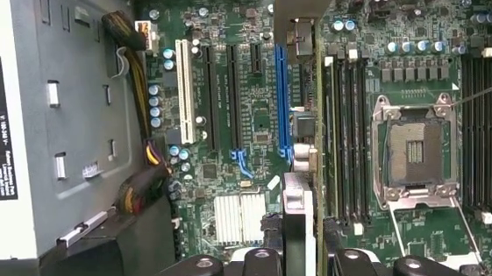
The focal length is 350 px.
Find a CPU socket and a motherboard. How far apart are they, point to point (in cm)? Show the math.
CPU socket: at (414, 152), depth ≈ 30.6 cm
Motherboard: at (412, 51), depth ≈ 30.1 cm
Gap across the image ≈ 8.9 cm
Depth gap = 30.6 - 30.1 = 0.5 cm
Total distance = sqrt(gap across the image^2 + depth gap^2) = sqrt(8.9^2 + 0.5^2) = 8.9 cm
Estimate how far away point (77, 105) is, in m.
0.20
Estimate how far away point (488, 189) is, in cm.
30.8
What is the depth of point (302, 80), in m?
0.30
